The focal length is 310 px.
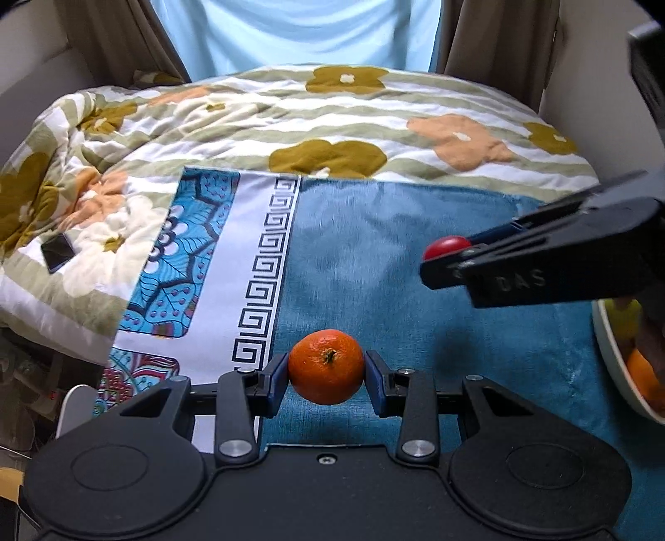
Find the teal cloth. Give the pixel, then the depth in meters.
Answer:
(395, 258), 0.243 meters

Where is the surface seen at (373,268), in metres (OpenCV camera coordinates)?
(0.036, -0.016, 0.239)

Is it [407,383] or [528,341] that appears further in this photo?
[528,341]

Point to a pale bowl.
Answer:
[615, 358]

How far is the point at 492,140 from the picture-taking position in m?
0.689

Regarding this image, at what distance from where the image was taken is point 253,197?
28.5 cm

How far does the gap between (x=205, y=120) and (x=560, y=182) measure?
980 mm

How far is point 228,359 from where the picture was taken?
198mm

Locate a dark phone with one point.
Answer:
[58,252]

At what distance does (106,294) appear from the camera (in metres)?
0.437

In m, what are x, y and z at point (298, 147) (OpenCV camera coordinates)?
(-0.067, -0.320, 0.657)

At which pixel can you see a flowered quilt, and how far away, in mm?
(333,125), 704 mm

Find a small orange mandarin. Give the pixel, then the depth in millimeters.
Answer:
(326, 366), 131 millimeters

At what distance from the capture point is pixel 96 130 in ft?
2.295

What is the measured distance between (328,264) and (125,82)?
1.642m

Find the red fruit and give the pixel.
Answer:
(445,246)

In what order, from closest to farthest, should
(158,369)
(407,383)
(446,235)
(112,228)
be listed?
(407,383)
(158,369)
(446,235)
(112,228)

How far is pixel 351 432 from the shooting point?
17.2 cm

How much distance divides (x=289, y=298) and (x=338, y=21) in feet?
4.621

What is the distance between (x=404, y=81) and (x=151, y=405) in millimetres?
1119

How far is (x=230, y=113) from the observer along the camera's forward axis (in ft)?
2.495

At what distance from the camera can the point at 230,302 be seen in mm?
222

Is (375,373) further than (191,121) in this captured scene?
No
